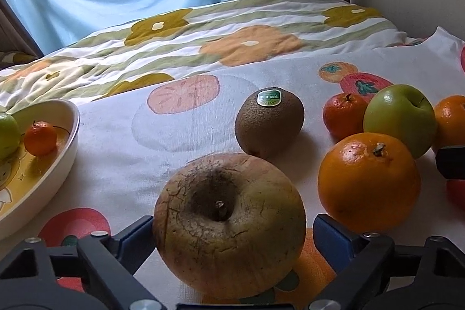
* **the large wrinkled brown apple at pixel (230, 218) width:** 0.064 m
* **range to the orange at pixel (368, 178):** 0.141 m
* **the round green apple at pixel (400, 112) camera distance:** 0.169 m
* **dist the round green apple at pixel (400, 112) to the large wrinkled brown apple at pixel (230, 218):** 0.127 m
